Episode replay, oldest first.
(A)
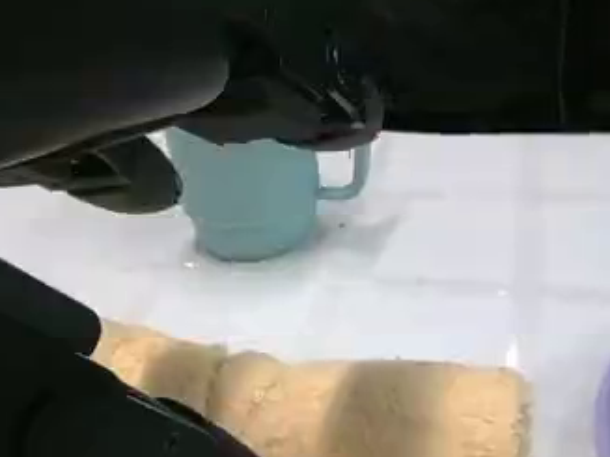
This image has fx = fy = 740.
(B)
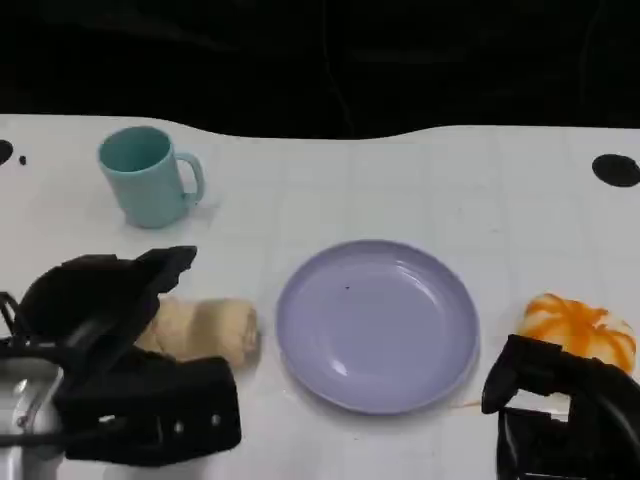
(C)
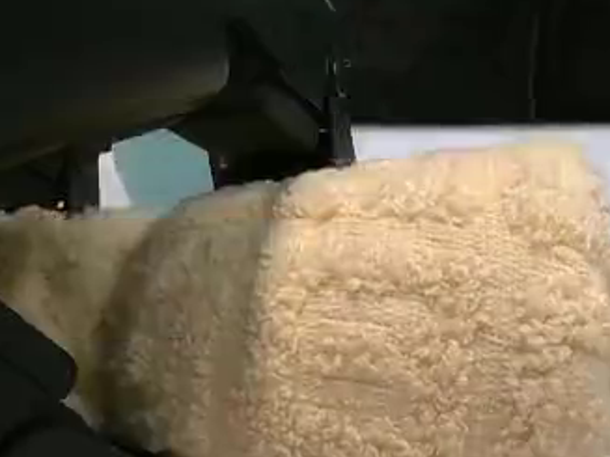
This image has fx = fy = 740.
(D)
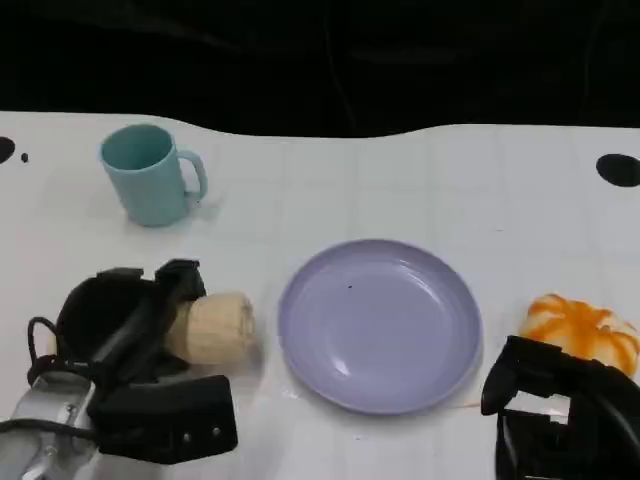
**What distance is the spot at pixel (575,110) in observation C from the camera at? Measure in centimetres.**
Close to 76.1 cm.

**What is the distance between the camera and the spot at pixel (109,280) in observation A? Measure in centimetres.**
Estimated at 39.4 cm.

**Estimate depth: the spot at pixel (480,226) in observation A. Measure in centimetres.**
39.1 cm from the camera.

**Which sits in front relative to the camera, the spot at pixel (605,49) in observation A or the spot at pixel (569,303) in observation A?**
The spot at pixel (569,303) in observation A is nearer.

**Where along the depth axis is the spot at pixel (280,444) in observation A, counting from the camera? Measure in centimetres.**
19.4 cm, roughly.

